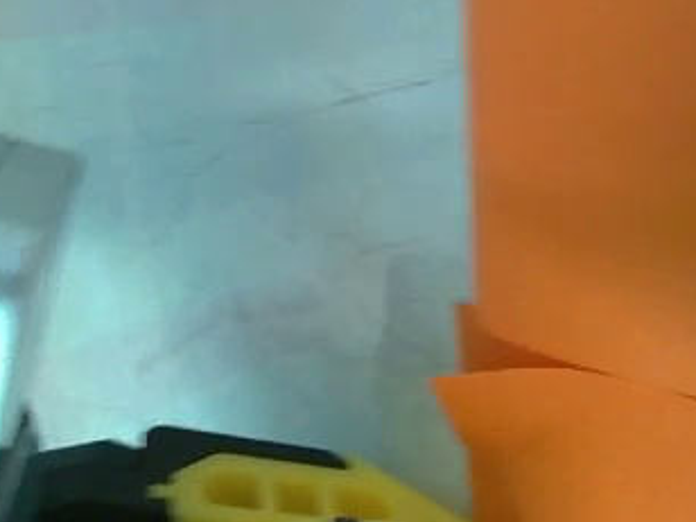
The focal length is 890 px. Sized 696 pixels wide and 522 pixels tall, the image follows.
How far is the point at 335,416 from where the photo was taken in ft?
0.633

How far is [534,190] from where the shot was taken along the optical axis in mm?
135

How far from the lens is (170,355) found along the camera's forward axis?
0.819ft

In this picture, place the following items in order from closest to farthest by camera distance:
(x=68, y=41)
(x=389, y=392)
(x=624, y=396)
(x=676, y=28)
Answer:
(x=676, y=28) → (x=624, y=396) → (x=389, y=392) → (x=68, y=41)

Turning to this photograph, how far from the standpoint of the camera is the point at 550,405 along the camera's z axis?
0.469 ft

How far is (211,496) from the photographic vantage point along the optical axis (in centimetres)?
15.5

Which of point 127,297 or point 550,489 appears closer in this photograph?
point 550,489

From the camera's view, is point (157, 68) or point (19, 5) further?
point (19, 5)

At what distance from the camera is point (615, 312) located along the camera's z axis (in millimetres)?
129

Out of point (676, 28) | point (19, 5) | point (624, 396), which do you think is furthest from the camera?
point (19, 5)

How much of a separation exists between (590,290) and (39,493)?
0.093 meters

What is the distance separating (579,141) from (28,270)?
0.077 meters

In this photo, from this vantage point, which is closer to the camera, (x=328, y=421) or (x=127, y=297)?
(x=328, y=421)

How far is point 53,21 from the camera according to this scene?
0.834 ft

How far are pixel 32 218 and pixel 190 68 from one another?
10.8cm

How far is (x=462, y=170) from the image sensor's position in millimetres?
146

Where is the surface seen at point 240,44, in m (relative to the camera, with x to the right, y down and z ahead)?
(-0.023, -0.046, 0.186)

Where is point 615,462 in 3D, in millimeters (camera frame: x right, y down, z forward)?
(41, 31, 137)

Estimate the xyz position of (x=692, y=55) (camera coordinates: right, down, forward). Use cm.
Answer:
(4.3, -2.6, 11.1)

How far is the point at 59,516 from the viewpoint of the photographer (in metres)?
0.142

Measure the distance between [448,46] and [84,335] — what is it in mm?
195

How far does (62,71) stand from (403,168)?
0.144 meters
